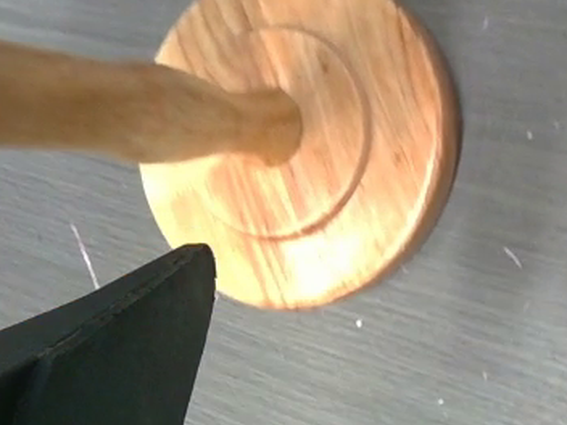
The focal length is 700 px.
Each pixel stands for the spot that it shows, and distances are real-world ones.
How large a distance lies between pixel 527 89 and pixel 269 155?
0.360 ft

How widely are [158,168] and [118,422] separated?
237 millimetres

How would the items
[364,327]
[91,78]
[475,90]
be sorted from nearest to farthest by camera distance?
1. [91,78]
2. [475,90]
3. [364,327]

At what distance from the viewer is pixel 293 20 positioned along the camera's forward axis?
0.997 ft

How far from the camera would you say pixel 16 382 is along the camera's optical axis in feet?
0.289

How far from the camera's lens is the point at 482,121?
28.3cm

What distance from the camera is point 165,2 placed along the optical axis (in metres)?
0.369

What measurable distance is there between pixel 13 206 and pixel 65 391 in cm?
35.2

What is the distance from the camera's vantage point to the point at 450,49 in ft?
0.950

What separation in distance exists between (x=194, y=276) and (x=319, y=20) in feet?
0.598

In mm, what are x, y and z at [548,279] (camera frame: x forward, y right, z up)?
(270, 107, -28)

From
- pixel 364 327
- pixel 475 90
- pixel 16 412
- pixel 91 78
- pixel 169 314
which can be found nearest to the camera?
pixel 16 412

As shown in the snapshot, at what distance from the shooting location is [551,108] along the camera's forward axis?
10.53 inches

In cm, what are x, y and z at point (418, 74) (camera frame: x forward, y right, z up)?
(27.6, 5.5, 5.6)

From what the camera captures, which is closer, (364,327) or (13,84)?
(13,84)

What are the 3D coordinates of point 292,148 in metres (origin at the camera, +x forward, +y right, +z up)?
(0.296, 0.005, 0.027)

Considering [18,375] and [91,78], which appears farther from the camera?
[91,78]

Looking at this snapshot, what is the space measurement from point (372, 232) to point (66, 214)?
0.631 ft

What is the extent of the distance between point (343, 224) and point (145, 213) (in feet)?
0.416

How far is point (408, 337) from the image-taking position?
303mm

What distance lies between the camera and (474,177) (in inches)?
11.24

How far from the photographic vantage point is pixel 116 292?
12.2 cm

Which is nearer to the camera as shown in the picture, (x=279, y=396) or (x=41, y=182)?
(x=279, y=396)
